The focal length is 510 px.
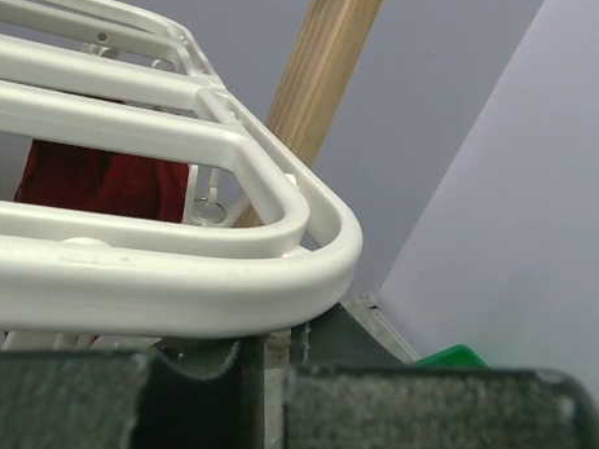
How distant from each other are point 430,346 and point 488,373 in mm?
980

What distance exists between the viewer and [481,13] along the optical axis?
723 millimetres

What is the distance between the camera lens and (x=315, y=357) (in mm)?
77

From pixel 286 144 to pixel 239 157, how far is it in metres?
0.149

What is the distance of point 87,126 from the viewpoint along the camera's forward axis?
0.502 feet

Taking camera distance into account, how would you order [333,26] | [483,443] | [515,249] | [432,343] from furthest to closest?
[432,343], [515,249], [333,26], [483,443]

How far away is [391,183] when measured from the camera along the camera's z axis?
852 mm

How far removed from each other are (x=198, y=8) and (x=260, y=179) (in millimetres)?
430

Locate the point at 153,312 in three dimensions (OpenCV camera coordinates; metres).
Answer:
(-0.026, 0.015, 0.090)

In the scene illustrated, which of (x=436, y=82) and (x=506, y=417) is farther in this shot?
(x=436, y=82)

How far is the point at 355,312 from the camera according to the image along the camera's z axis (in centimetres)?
96.7

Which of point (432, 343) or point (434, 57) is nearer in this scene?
point (434, 57)

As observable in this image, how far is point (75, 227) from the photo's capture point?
0.098 metres

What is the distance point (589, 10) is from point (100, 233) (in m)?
0.839

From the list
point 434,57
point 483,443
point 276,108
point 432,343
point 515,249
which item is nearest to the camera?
point 483,443

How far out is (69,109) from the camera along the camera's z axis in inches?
5.87

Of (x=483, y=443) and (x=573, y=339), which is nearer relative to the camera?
(x=483, y=443)

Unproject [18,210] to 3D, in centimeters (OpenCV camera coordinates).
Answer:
(-5.3, -0.3, 9.5)

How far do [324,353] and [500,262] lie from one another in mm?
837

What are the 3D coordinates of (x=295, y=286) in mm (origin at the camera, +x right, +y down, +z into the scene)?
(-1, 12, 96)

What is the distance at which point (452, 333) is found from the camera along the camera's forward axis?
3.033 ft

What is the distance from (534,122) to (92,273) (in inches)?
32.79

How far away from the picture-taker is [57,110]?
0.485 feet
